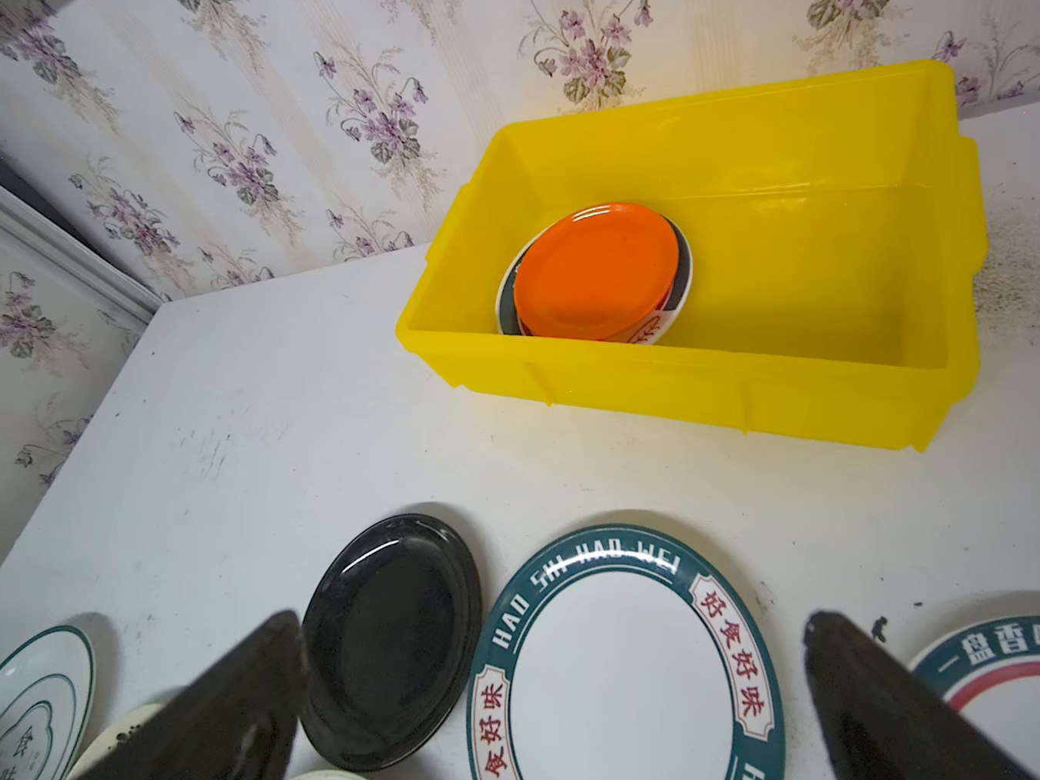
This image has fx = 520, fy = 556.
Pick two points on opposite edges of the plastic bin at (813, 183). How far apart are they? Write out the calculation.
Real size ≈ 37.0 cm
Edges: (445, 221), (983, 260)
Apparent size = √((983 − 445)² + (260 − 221)²) = 539 px
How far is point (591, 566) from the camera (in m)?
0.339
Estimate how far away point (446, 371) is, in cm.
43.2
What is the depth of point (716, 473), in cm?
35.2
